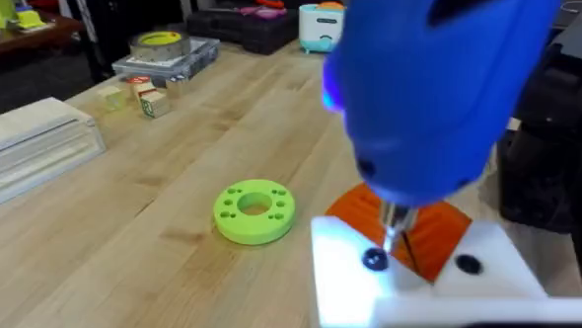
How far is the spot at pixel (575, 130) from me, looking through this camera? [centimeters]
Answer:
Around 38.1 cm.
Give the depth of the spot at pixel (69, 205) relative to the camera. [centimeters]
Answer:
Around 41.9 cm.
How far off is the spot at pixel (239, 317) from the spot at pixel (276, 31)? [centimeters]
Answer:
Around 65.3 cm.
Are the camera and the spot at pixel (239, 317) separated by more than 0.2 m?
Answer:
Yes.
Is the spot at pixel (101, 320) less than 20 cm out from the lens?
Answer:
No.
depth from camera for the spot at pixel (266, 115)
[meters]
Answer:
Around 0.589 m.
